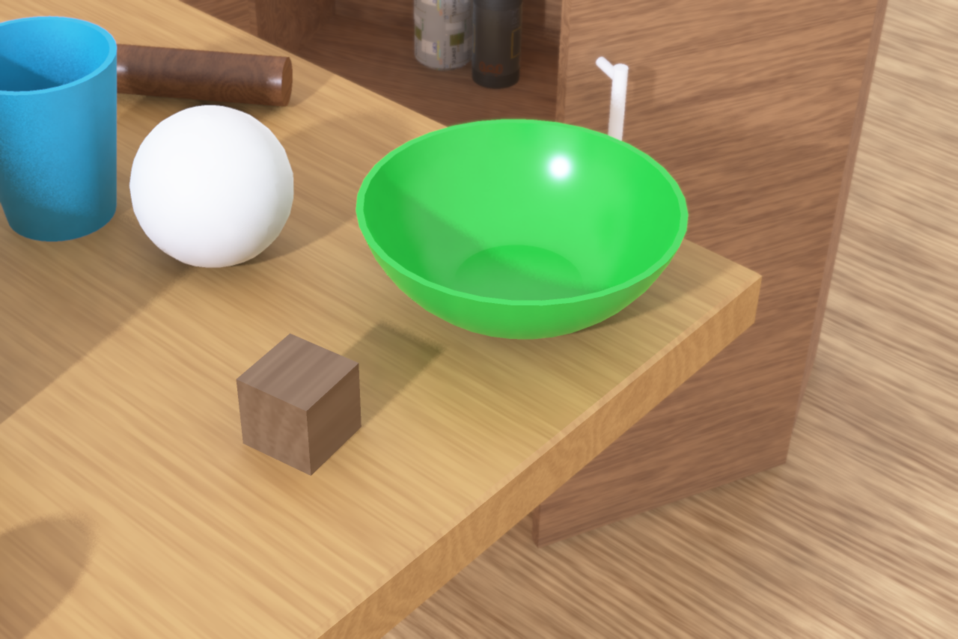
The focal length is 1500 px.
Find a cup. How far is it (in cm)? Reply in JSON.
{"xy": [58, 127], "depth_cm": 62.0}
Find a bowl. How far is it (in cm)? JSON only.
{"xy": [521, 224], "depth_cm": 66.6}
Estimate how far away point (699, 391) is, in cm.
144.4
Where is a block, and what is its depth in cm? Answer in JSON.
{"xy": [299, 403], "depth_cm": 53.3}
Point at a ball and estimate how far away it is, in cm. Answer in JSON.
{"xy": [212, 186], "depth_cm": 60.2}
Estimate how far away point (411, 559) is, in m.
0.520
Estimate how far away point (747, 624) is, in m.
1.409
